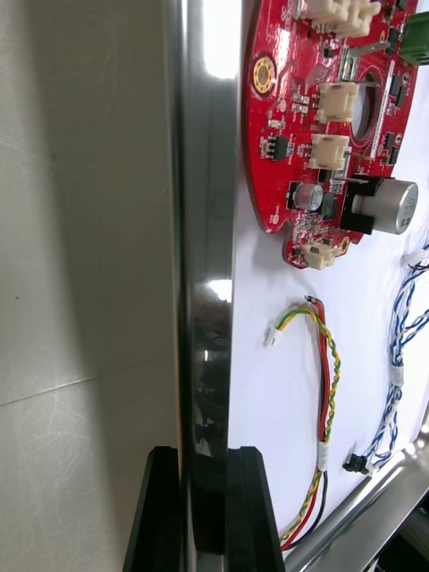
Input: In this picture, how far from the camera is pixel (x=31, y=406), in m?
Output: 0.104 m
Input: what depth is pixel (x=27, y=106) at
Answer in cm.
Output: 7.8 cm
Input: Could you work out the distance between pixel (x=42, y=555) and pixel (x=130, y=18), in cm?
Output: 17.3 cm
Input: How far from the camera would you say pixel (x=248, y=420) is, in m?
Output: 0.170 m
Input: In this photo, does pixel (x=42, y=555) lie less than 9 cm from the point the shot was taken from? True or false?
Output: False
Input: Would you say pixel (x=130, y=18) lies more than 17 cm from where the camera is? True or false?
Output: False
